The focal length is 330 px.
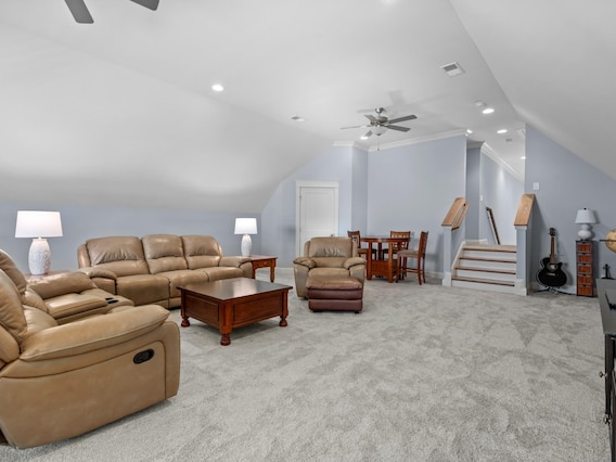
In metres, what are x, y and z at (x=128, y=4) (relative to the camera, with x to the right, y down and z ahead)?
(-1.49, -1.88, 2.66)

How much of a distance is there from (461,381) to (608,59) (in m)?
2.37

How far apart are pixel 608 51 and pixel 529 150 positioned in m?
4.13

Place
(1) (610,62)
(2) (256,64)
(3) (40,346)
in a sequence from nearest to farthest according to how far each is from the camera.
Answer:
(3) (40,346) < (1) (610,62) < (2) (256,64)

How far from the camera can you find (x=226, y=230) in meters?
6.87

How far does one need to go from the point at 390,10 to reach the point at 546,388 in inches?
123

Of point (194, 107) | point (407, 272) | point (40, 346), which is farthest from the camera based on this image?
point (407, 272)

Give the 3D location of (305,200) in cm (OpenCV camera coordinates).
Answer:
(-7, -69, 734)

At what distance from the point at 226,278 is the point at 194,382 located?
251 cm

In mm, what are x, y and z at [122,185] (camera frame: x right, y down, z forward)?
(-2879, -697, 4961)

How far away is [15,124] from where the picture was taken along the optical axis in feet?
11.5

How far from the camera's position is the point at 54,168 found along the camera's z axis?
416 cm

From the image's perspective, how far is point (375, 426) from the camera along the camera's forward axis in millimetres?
1770

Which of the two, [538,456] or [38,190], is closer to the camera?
[538,456]

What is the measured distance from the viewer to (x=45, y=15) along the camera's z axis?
9.05 ft

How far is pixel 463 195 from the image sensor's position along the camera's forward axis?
6.61 meters

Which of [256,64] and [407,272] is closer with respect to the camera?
[256,64]

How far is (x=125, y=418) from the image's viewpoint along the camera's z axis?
5.85 ft

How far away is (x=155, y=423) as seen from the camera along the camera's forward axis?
1734 mm

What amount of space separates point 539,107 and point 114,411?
5353 millimetres

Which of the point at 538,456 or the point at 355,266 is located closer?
the point at 538,456

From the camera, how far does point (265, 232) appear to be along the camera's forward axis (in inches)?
298

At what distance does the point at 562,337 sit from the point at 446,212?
3814 millimetres
